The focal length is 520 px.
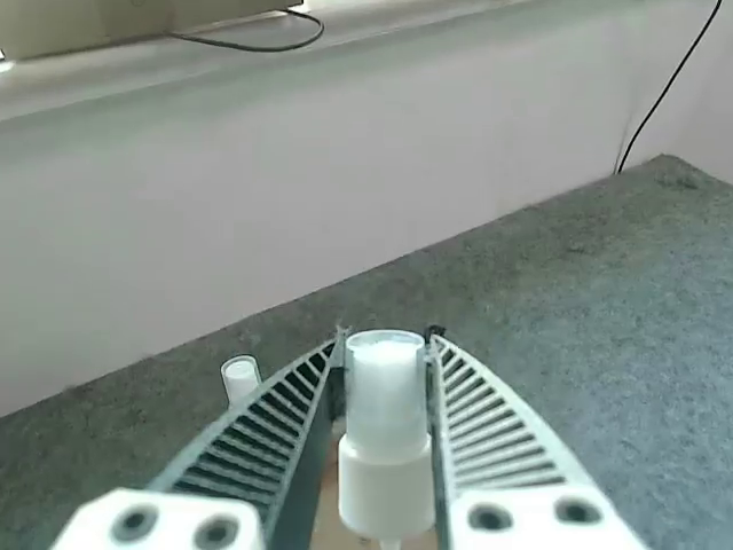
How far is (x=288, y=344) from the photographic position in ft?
1.567

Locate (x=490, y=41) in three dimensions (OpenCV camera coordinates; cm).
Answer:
(11.4, -21.2, 47.4)

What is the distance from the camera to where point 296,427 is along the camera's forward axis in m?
0.100

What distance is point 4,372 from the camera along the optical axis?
425 millimetres

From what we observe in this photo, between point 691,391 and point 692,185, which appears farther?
point 692,185

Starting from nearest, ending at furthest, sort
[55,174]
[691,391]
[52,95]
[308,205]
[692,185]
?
1. [52,95]
2. [55,174]
3. [691,391]
4. [308,205]
5. [692,185]

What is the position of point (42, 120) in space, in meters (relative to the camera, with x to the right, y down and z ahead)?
(-0.215, -0.102, 0.346)

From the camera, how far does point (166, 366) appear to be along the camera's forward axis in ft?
1.542

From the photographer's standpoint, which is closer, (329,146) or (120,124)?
(120,124)

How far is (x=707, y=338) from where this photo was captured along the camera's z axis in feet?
1.427

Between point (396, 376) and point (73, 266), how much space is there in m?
0.373

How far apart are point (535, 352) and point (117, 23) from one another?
385 mm

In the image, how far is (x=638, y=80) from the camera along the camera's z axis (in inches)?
23.38

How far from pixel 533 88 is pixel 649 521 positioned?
39.9 cm

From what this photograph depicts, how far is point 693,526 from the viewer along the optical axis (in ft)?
1.039

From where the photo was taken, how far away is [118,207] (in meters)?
0.400

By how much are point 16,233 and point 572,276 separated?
479mm

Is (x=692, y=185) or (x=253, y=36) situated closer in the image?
(x=253, y=36)

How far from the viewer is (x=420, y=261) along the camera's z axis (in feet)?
1.831

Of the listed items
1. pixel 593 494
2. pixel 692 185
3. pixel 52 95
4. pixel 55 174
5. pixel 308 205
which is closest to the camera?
pixel 593 494

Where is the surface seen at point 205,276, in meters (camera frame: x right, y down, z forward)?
(-0.145, 0.002, 0.467)

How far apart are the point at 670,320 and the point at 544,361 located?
0.408ft

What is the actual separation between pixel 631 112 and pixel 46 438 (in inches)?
27.17
